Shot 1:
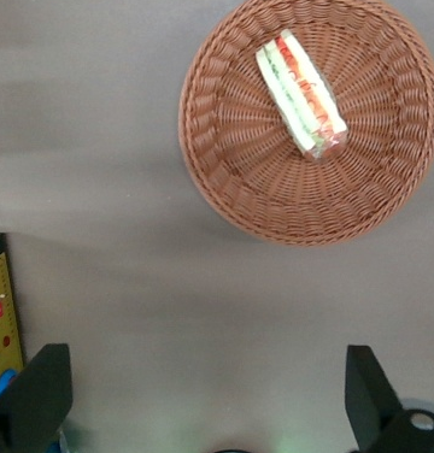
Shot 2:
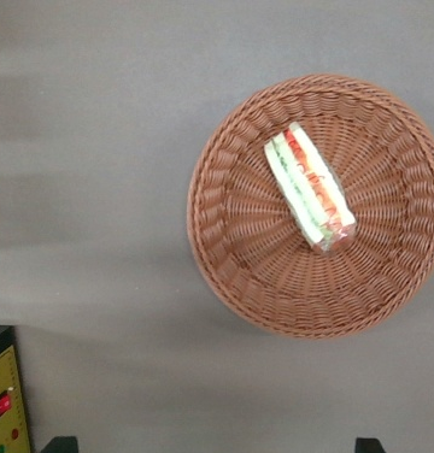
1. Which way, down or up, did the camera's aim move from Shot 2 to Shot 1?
Down.
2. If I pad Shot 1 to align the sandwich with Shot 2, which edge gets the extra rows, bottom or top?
Top.
